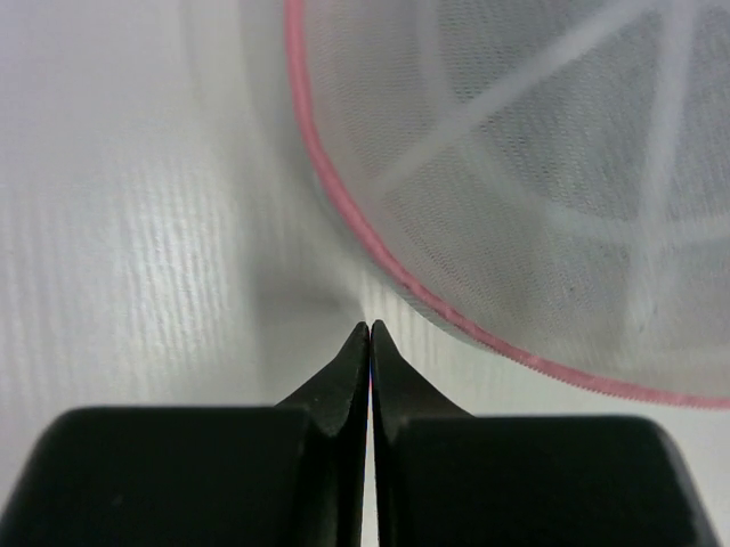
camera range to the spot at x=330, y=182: 150 millimeters
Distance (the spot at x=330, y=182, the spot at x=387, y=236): 27 millimeters
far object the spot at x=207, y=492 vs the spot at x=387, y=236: the spot at x=387, y=236
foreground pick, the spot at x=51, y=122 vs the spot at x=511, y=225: the spot at x=51, y=122
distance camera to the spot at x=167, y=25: 132 millimeters
